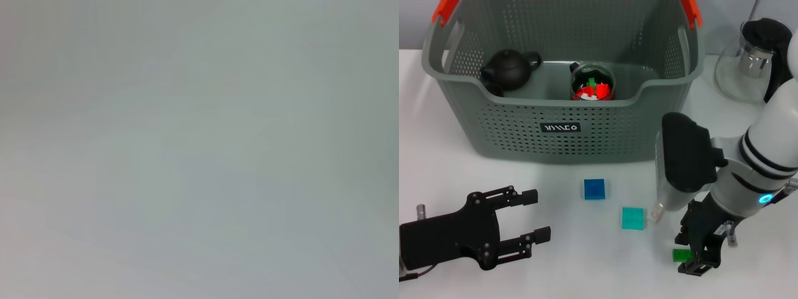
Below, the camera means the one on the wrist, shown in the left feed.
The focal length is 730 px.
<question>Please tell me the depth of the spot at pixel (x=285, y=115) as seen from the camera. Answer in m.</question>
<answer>0.23</answer>
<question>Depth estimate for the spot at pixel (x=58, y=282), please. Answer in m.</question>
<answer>0.23</answer>
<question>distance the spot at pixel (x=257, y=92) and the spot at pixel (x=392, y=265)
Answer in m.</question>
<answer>0.07</answer>
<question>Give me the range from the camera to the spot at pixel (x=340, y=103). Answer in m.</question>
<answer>0.22</answer>
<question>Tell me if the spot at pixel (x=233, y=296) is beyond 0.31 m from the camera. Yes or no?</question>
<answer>No</answer>
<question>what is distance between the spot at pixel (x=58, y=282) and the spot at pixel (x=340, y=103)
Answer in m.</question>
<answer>0.10</answer>
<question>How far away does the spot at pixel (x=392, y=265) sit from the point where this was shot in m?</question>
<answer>0.21</answer>
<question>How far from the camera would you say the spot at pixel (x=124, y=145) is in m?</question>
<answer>0.23</answer>
